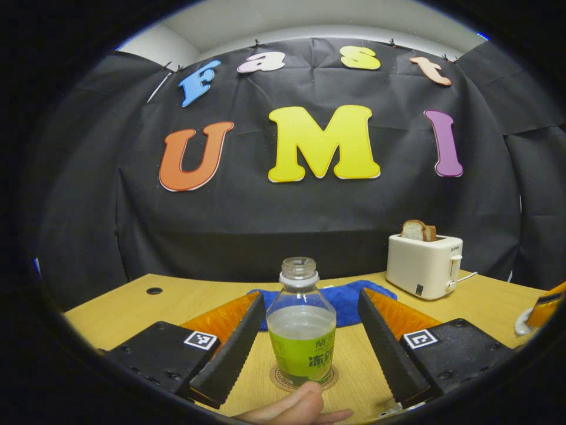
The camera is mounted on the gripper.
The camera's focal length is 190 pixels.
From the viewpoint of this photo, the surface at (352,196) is 0.486 metres away.
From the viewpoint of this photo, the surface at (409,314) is 0.080 metres away.
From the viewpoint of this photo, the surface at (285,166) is 0.501 metres away.
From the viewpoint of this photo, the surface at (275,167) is 0.505 metres away.
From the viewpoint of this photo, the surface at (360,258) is 0.489 metres away.
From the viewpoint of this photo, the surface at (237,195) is 0.510 metres away.
